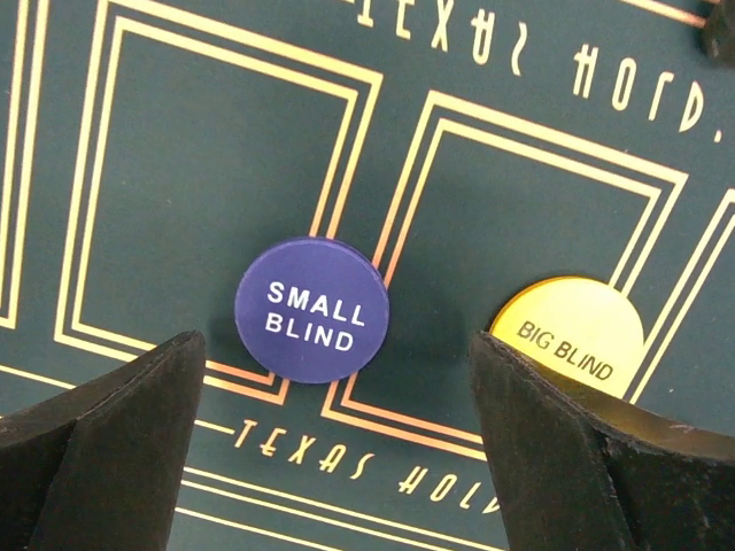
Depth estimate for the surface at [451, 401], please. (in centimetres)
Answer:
16.7
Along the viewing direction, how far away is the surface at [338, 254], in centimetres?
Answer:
14.3
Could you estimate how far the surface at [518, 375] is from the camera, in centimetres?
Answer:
11.2
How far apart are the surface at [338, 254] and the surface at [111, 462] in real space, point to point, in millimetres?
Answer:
78
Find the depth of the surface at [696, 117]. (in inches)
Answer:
5.6
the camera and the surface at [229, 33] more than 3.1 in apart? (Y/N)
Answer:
Y
